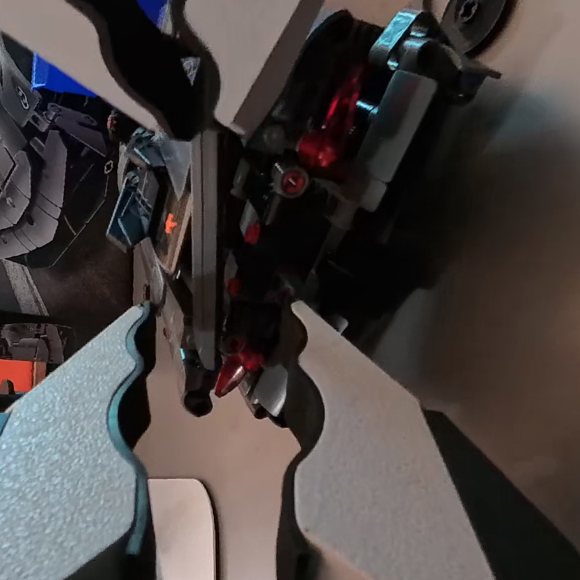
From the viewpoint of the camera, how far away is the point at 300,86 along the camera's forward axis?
0.131m

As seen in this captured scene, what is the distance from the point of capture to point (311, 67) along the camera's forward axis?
13.2cm

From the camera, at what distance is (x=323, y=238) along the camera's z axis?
0.483 feet

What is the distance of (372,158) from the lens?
0.140m

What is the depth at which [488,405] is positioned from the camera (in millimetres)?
144

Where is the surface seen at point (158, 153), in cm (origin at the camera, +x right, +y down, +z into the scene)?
(-4.2, -4.1, 16.2)

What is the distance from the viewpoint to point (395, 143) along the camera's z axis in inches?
5.42

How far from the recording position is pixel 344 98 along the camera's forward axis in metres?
0.131

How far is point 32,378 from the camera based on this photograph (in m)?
1.559

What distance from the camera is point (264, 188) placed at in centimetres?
13.3

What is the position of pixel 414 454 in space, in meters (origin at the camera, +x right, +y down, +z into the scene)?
(0.020, 0.028, 0.085)
